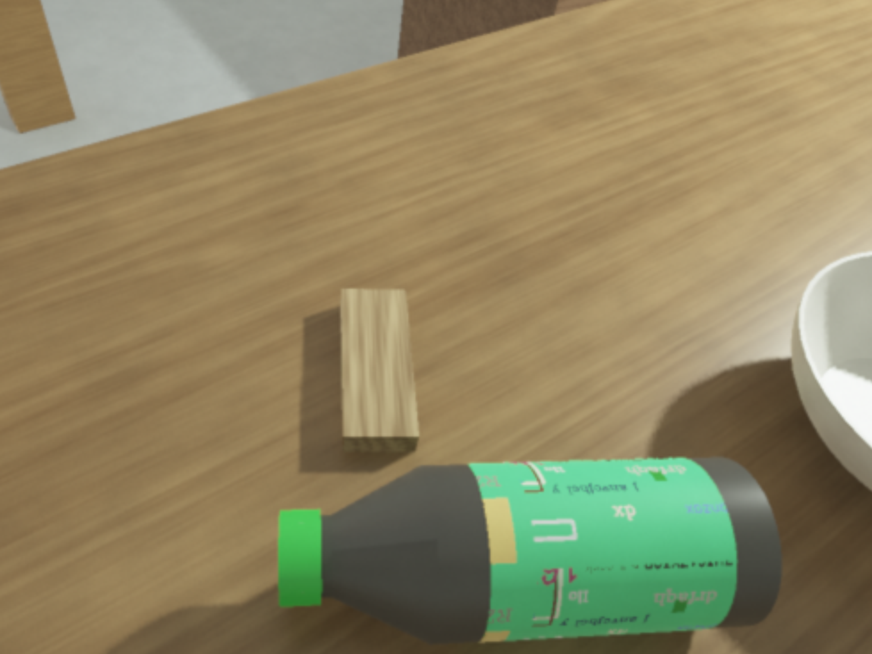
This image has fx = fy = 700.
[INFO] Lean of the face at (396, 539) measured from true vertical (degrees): 61
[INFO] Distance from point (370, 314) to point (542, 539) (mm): 141
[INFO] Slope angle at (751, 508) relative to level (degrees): 3
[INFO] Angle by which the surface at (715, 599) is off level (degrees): 61
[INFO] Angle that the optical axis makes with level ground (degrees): 49
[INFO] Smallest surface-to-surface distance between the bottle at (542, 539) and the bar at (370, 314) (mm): 28
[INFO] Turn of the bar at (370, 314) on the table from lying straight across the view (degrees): 85
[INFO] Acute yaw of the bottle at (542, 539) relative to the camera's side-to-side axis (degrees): 7
